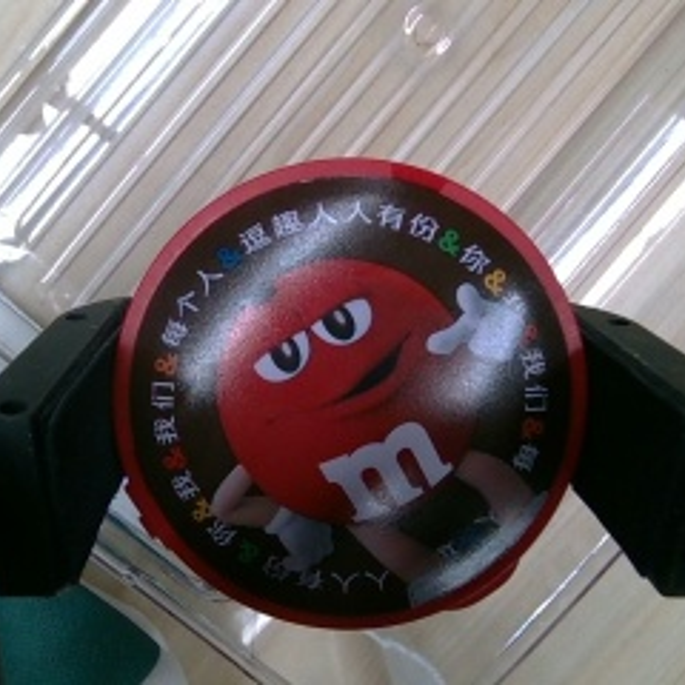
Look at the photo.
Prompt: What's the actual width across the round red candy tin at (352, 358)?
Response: 5.6 centimeters

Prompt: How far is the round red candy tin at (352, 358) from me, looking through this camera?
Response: 7.1 centimeters

